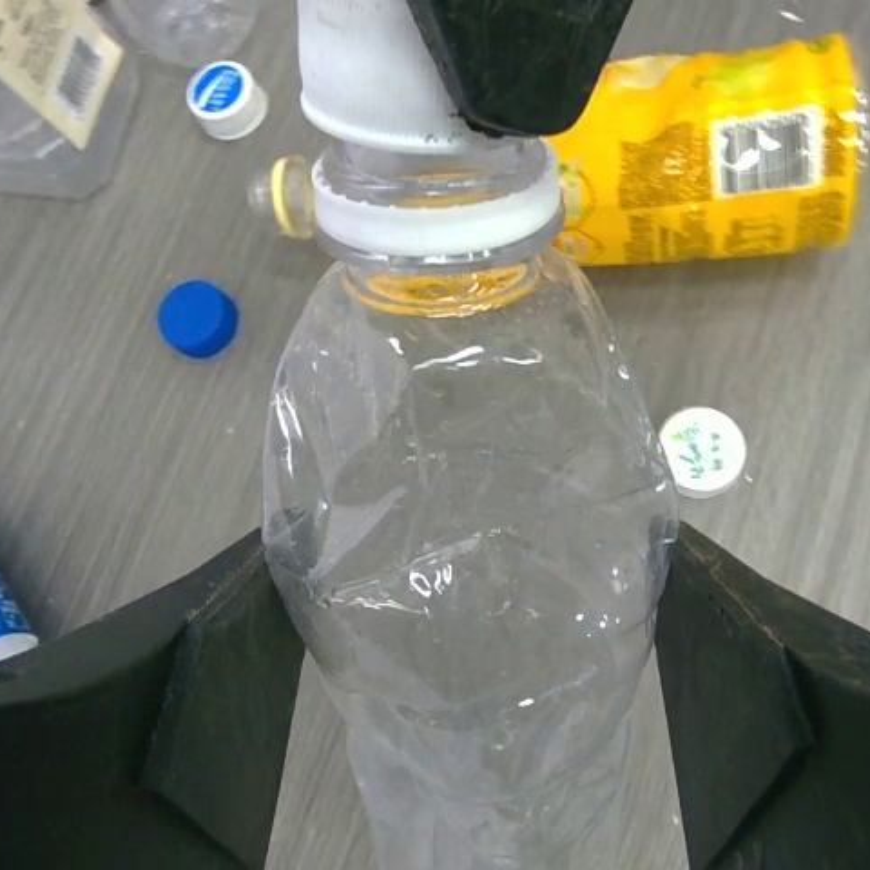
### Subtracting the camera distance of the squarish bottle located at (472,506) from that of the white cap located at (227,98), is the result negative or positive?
positive

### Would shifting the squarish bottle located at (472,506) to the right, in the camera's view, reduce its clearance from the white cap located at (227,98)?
no

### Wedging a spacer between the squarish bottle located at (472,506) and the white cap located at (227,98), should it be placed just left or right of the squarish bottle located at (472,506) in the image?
left

